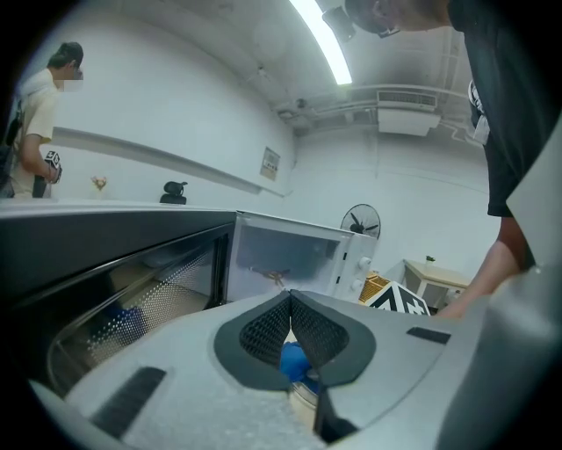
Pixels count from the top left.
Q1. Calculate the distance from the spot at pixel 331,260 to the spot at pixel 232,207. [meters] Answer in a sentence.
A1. The distance from the spot at pixel 331,260 to the spot at pixel 232,207 is 2.00 m.

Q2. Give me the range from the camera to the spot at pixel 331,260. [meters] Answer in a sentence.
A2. The spot at pixel 331,260 appears at a camera distance of 0.40 m.

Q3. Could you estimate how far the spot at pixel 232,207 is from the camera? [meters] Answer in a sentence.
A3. In camera coordinates, the spot at pixel 232,207 has a depth of 2.08 m.

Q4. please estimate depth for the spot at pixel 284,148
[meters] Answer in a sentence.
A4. As far as I can tell, the spot at pixel 284,148 is 2.61 m from the camera.

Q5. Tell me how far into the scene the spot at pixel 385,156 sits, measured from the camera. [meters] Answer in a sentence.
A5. The distance between the lens and the spot at pixel 385,156 is 1.86 m.

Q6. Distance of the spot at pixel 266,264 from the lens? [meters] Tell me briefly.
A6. The spot at pixel 266,264 sits 0.54 m from the camera.

